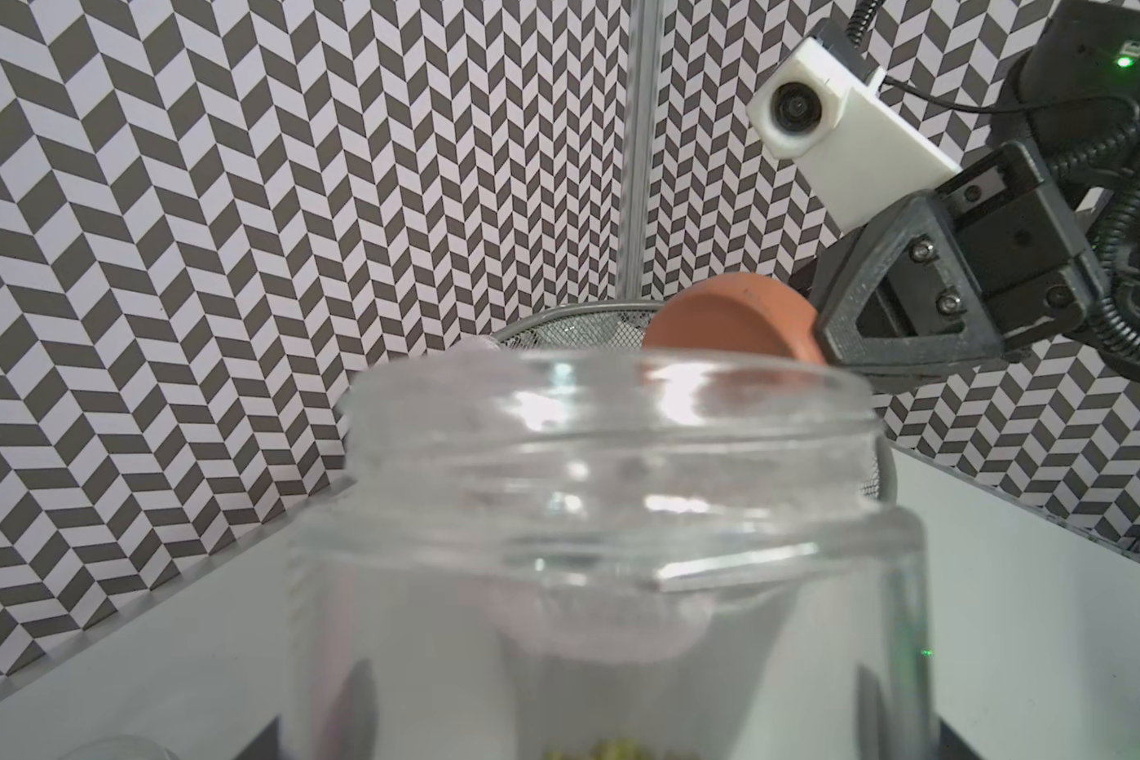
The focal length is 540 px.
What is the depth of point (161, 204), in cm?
38.4
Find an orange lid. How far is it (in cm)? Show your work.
Location: (735, 313)
Endpoints: (663, 307), (815, 321)
Apparent span = √((815 − 663)² + (321 − 307)²) = 153 px
True span ≈ 5.4 cm
Depth = focal length × true span / apparent span = 540 × 5.4 / 153 = 19.1 cm
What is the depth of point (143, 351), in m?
0.41
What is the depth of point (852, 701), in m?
0.05
